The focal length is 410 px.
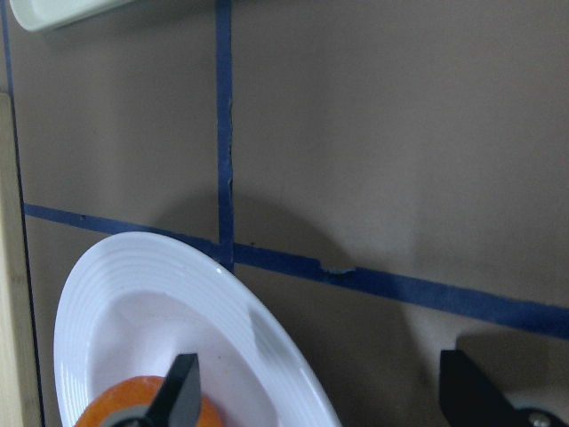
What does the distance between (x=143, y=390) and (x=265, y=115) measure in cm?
14.5

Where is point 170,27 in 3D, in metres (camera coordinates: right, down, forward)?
(-0.060, -0.092, 0.206)

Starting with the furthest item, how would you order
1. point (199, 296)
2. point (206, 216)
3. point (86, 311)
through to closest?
point (86, 311) > point (206, 216) > point (199, 296)

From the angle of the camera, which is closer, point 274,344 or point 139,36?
point 274,344

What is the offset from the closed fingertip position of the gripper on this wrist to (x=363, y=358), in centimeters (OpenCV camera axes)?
(1.8, -0.1, 0.4)

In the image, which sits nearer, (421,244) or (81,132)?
(421,244)

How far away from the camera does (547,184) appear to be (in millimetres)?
120

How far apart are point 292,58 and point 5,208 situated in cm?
29.9

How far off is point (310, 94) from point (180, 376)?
0.367 feet

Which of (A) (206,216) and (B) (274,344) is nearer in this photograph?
(B) (274,344)

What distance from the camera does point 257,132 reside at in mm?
182

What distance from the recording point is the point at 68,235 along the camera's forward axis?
300 millimetres

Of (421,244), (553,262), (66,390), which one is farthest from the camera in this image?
(66,390)

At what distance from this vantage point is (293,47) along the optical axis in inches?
6.49

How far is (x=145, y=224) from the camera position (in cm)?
24.0

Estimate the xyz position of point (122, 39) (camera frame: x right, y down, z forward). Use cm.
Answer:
(-9.4, -9.6, 23.0)

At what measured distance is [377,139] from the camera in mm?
149

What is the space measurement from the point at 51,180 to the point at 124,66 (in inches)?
4.97

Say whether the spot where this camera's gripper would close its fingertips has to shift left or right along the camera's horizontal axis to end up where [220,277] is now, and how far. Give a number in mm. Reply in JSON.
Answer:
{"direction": "left", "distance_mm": 38}

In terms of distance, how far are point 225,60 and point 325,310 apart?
120 mm

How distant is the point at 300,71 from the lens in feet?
0.54

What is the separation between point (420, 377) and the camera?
5.92 inches

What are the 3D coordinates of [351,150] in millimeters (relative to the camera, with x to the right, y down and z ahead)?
(23, -23, 156)

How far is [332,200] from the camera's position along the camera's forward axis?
0.16 m

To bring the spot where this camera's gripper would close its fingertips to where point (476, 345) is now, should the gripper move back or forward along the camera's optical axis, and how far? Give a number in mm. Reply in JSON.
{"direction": "back", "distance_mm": 22}

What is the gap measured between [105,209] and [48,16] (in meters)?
0.13

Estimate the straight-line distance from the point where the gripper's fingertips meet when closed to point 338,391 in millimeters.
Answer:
23
